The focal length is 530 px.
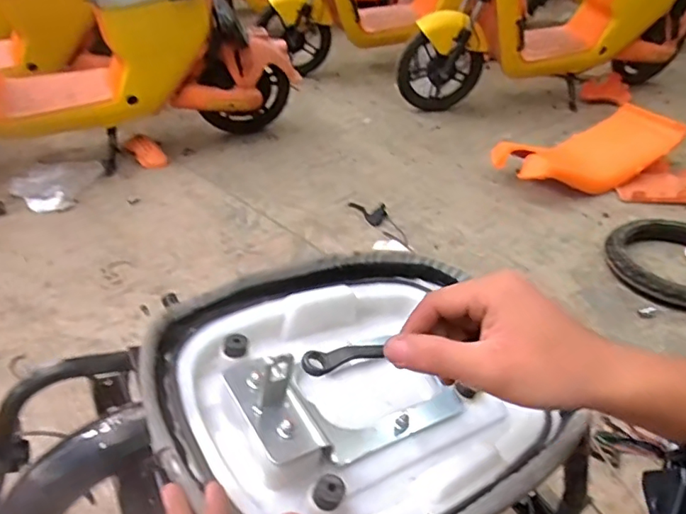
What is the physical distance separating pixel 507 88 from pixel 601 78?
410mm

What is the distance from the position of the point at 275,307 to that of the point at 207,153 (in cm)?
160.0

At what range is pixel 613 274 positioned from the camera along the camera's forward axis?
4.415ft

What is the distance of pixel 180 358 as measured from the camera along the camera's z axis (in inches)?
16.22

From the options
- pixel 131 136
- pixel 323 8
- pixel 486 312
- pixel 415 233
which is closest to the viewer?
pixel 486 312

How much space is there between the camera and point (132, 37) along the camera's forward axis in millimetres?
1640

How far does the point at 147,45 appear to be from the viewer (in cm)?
166.0

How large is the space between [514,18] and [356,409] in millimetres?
1715

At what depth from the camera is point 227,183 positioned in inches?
70.17

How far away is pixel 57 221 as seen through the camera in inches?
62.80

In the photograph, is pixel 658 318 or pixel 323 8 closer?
pixel 658 318

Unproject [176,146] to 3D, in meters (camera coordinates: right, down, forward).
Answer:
(-0.616, -0.412, 1.984)

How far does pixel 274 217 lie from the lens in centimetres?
163.7

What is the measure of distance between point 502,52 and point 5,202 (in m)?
1.749

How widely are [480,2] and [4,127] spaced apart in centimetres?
159.0

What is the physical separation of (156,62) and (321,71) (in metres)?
0.963

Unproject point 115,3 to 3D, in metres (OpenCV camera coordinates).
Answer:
(-0.663, -0.743, 1.567)

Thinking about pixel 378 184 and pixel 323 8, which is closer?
pixel 378 184

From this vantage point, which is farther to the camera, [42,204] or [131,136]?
[131,136]

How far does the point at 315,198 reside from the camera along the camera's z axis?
5.687ft

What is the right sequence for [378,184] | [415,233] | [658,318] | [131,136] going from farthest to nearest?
[131,136]
[378,184]
[415,233]
[658,318]

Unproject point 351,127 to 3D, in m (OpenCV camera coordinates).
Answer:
(0.034, -0.517, 2.101)

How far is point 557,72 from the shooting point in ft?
6.759
